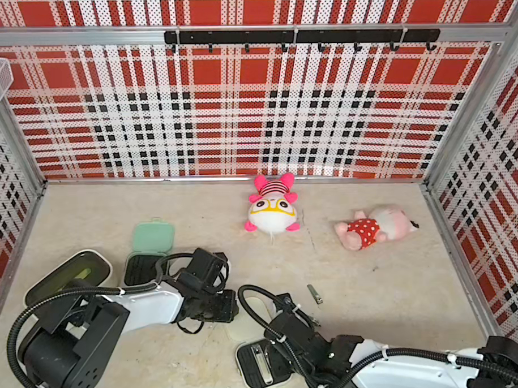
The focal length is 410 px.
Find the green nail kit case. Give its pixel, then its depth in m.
(154, 238), 1.103 m
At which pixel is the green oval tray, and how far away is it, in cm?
(85, 267), 96.9 cm
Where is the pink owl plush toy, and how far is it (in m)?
(273, 205), 1.065 m
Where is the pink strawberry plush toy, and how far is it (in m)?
(364, 231), 1.041 m
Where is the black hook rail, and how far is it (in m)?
(282, 38), 0.901 m
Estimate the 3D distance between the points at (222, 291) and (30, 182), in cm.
71.4
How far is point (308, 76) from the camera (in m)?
1.02
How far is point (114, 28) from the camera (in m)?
0.91
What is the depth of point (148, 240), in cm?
110.0
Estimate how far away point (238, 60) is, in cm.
98.6
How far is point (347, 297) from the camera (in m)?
1.00
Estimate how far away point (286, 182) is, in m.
1.14
